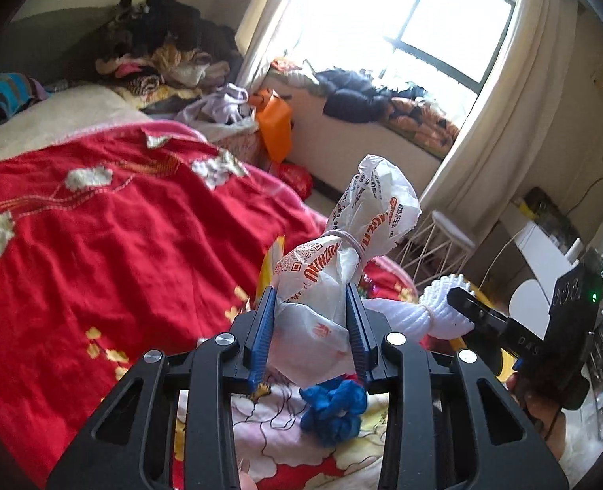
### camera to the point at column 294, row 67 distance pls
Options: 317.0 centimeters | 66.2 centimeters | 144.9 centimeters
144.9 centimeters

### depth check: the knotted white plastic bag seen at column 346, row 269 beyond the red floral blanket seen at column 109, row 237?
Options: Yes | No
No

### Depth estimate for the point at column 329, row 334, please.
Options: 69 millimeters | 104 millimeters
104 millimeters

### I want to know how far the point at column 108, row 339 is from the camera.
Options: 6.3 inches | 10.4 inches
6.3 inches

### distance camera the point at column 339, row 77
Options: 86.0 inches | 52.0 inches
52.0 inches

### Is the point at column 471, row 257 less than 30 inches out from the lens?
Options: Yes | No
No

